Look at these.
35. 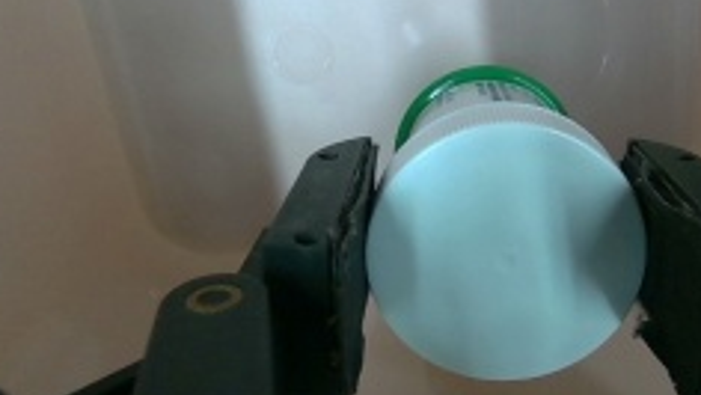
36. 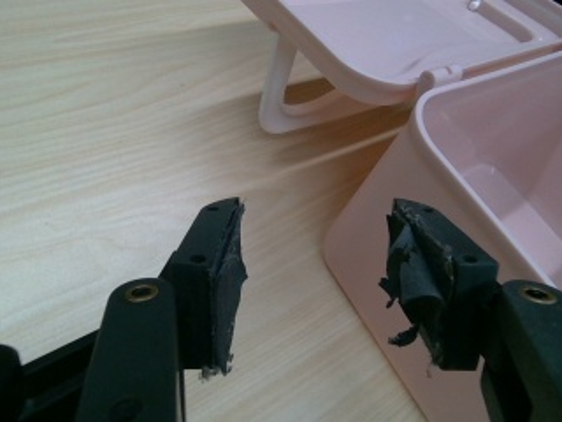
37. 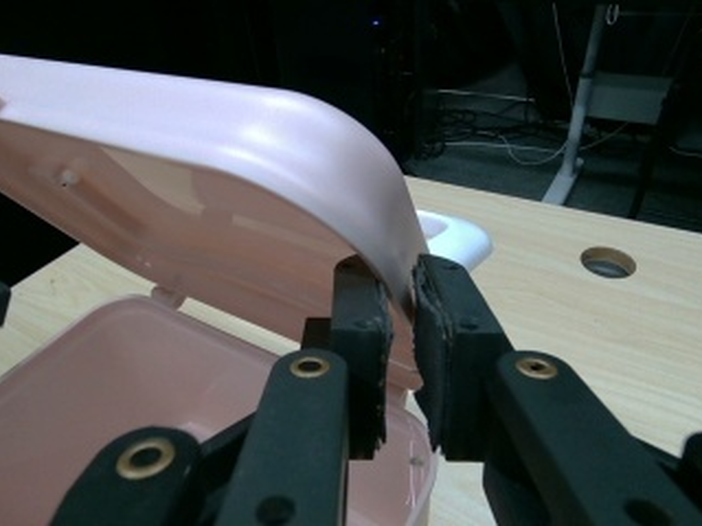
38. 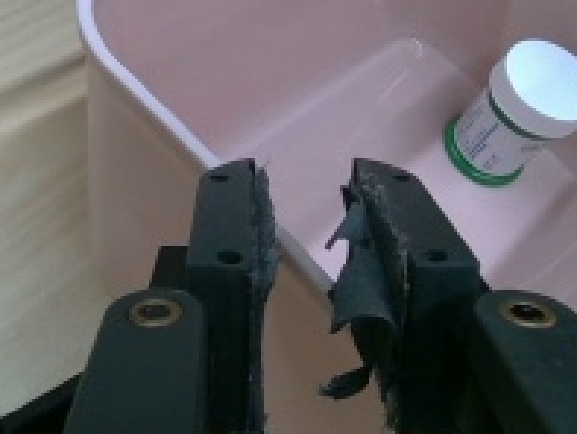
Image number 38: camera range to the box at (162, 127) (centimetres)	9.7
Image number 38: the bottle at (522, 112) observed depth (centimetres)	24.8
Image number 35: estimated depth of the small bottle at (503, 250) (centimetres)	7.4
